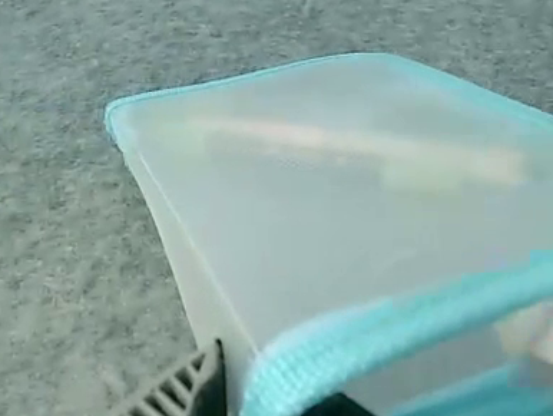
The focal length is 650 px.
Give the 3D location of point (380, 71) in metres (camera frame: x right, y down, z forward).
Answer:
(0.047, -0.062, 0.296)

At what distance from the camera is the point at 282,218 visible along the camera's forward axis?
0.209 m

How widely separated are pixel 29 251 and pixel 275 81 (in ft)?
0.422

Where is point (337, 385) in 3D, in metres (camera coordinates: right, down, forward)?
(0.010, 0.028, 0.102)

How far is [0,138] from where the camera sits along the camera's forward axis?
1.053ft

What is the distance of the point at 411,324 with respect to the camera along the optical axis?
10.5cm

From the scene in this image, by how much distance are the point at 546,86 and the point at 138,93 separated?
0.644 ft

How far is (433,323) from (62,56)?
1.012 ft

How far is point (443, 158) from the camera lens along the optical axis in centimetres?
24.1

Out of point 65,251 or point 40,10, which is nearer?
point 65,251

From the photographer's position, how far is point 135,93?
1.086 ft

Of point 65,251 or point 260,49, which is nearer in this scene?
point 65,251

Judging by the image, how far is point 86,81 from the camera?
34.4cm

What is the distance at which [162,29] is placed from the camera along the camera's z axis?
1.203 ft

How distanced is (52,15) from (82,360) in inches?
9.28

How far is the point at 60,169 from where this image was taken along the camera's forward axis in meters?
0.301

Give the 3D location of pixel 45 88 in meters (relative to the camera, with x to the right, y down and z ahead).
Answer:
(-0.119, -0.061, 0.343)

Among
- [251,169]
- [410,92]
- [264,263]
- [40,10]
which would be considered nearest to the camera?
[264,263]

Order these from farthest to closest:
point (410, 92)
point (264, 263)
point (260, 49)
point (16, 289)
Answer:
point (260, 49) → point (410, 92) → point (16, 289) → point (264, 263)

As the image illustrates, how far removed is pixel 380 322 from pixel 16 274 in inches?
7.84

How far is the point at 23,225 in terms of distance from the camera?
0.280 m

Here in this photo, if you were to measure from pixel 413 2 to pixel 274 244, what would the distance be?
21.4 centimetres

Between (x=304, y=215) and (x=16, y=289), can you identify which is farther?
(x=16, y=289)
